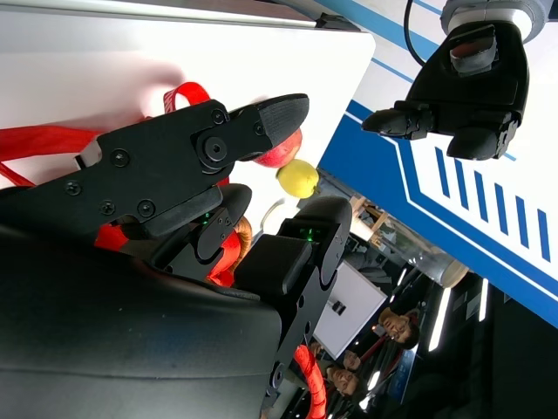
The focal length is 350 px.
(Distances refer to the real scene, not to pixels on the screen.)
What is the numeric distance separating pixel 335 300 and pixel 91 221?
1.706 m

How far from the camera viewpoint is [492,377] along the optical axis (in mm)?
3340

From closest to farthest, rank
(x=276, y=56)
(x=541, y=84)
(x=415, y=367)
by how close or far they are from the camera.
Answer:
(x=276, y=56) → (x=541, y=84) → (x=415, y=367)

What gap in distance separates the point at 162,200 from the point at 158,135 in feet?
0.046

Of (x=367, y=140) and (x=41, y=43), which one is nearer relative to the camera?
(x=41, y=43)

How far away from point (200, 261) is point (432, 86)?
27.8 centimetres

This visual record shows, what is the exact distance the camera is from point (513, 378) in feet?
10.335

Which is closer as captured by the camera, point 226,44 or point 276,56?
point 226,44

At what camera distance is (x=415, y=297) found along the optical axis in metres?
4.878

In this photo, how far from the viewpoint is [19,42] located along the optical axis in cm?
14.7

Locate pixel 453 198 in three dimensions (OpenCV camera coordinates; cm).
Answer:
(55.5, -4.3, 110.2)

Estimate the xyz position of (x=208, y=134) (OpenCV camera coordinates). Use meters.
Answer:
(-0.017, -0.018, 0.081)

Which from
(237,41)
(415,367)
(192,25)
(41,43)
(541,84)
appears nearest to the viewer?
(41,43)

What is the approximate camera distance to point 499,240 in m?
1.080

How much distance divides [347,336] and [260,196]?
128.6 centimetres

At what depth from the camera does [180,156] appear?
0.255ft

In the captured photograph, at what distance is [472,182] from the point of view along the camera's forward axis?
106.1 cm

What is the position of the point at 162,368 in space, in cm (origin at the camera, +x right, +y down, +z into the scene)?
(-2.1, 2.8, 6.1)

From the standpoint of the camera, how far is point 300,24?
1.169 feet

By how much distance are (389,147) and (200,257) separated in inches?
43.94

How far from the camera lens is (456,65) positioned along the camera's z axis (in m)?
0.274

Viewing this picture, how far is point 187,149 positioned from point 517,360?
415.1 cm

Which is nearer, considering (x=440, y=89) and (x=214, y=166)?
(x=214, y=166)
